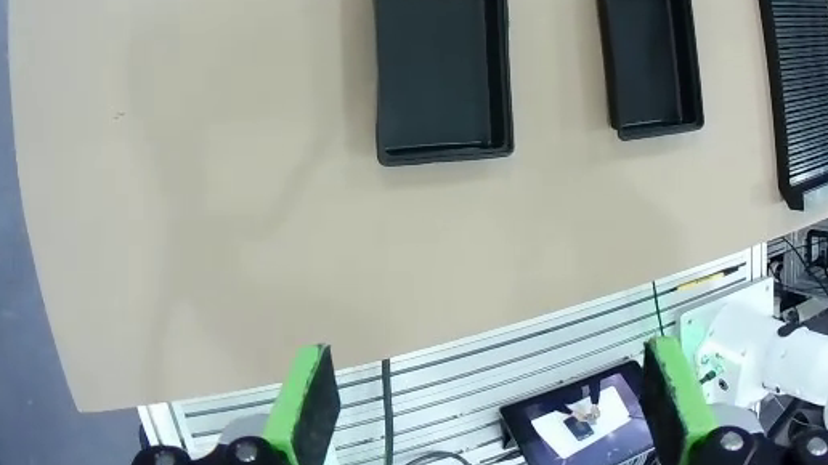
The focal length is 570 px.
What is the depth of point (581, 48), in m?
0.632
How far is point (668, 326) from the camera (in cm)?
89.9
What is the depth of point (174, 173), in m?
0.463
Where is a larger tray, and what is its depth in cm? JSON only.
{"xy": [442, 61], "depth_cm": 56.3}
